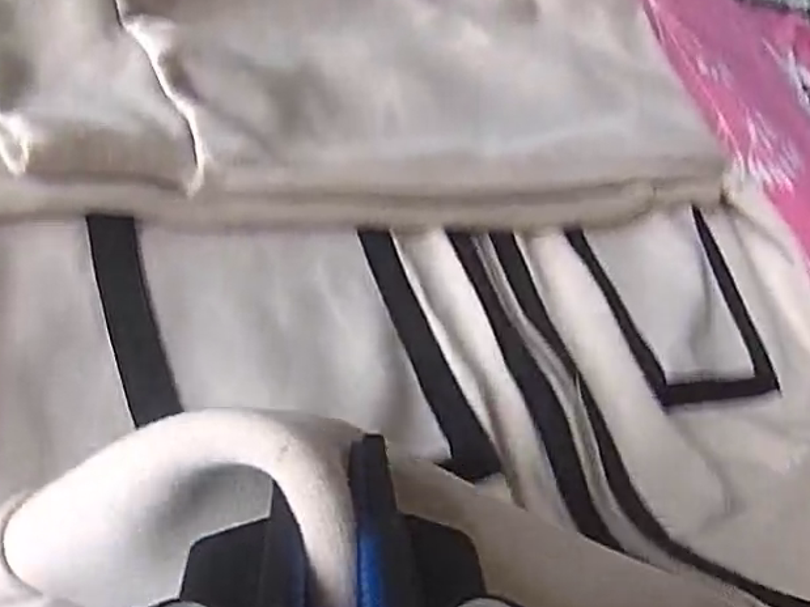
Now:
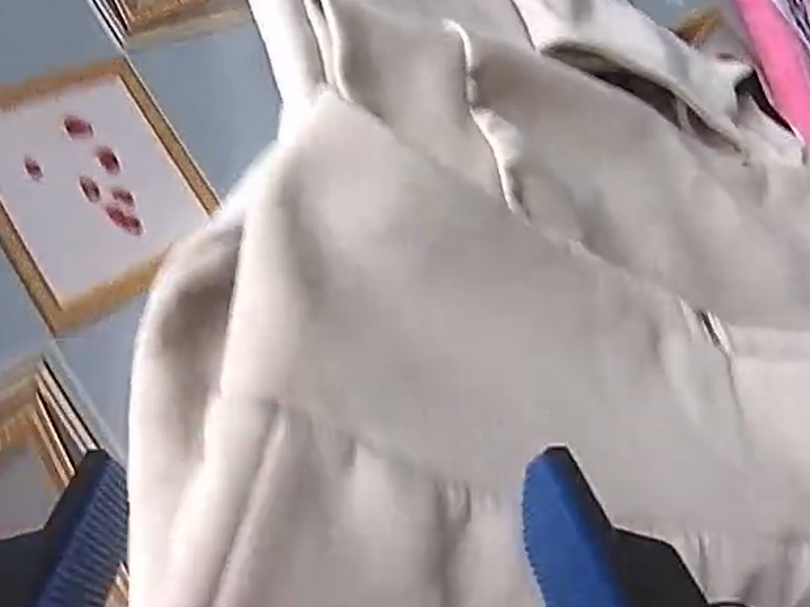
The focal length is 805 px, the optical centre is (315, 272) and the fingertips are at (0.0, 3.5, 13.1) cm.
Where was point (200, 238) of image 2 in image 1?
out of view
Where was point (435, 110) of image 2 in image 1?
[77, 31]
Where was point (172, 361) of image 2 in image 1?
out of view
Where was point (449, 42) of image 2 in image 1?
out of view
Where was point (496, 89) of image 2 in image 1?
out of view
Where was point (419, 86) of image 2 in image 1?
[59, 16]
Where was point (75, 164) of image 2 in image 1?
out of view
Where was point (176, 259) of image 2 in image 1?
out of view
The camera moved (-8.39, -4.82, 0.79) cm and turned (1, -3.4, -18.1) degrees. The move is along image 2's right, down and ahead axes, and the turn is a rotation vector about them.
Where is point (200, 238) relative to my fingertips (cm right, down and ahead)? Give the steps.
Match in image 1: out of view, so can't triangulate
Depth by eye ~ 20.7 cm
Right of the camera = (x - centre x) * depth / focal length = (200 - 315) * 20.7 / 805 = -3.0 cm
Down from the camera = (y - centre y) * depth / focal length = (238 - 272) * 20.7 / 805 = -0.9 cm
From the fingertips = (right, down, depth) - fingertips = (-3.0, -0.9, 20.7) - (0.0, 3.5, 13.1) = (-3.0, -4.4, 7.6) cm
Between the fingers? no
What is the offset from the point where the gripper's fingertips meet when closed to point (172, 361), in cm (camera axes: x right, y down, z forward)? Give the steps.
Match in image 1: out of view, so can't triangulate
Depth by eye ~ 19.4 cm
Right of the camera = (x - centre x) * depth / focal length = (172 - 315) * 19.4 / 805 = -3.4 cm
Down from the camera = (y - centre y) * depth / focal length = (361 - 272) * 19.4 / 805 = 2.1 cm
From the fingertips = (right, down, depth) - fingertips = (-3.4, 2.1, 19.4) - (0.0, 3.5, 13.1) = (-3.4, -1.4, 6.3) cm
Between the fingers? no
